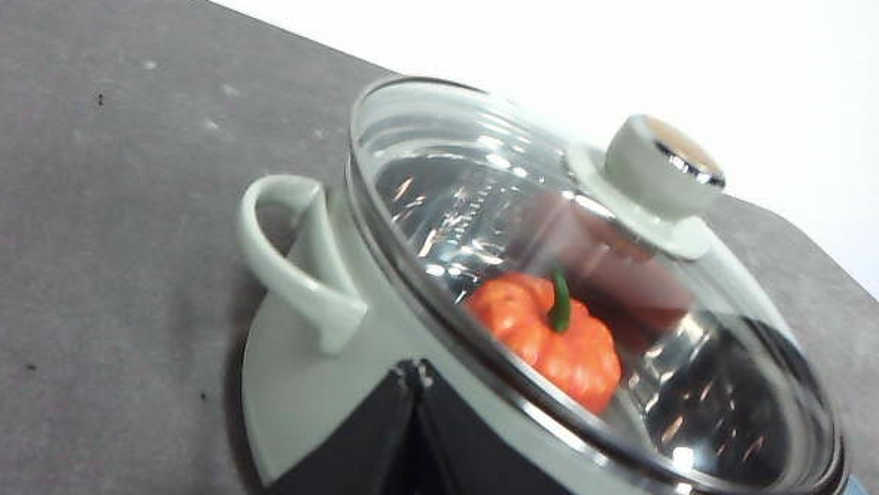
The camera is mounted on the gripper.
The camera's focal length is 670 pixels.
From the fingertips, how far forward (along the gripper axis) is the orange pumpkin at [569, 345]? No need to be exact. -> approx. 6 inches
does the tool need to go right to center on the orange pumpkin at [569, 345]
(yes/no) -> yes
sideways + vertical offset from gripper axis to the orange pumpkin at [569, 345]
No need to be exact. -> right: 3 inches and down: 3 inches
